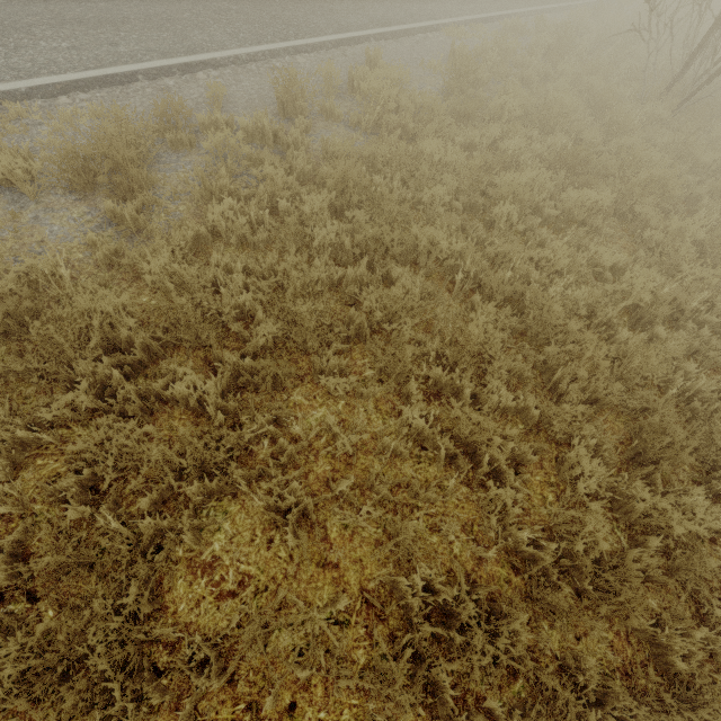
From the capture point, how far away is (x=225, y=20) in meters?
7.87

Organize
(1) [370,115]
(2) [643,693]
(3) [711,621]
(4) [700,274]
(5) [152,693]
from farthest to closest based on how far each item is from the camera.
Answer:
(1) [370,115]
(4) [700,274]
(3) [711,621]
(2) [643,693]
(5) [152,693]

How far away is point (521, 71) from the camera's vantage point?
8.82m

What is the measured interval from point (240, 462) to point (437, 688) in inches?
84.7

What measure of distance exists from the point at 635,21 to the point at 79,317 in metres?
19.5

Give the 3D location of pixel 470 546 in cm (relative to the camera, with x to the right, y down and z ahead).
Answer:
(91, 154, 299)

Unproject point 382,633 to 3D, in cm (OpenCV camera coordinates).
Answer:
(16, 196, 259)

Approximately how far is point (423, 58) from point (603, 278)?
7286 mm

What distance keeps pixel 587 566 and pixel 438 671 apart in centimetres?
139

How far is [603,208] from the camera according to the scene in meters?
5.76

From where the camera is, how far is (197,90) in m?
6.39

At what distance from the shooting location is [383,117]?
6367 mm

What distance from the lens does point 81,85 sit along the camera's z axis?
227 inches

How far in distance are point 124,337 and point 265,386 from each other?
1382mm

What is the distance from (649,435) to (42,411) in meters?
5.36

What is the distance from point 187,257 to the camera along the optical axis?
413 cm

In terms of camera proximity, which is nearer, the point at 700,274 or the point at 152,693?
the point at 152,693

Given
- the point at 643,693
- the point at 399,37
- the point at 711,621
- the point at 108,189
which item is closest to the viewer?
the point at 643,693

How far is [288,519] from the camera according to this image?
292 centimetres

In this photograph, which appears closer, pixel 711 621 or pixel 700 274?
pixel 711 621

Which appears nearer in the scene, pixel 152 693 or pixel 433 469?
pixel 152 693

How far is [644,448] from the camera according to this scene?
11.4ft

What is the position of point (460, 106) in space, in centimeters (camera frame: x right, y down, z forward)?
(186, -475, 673)
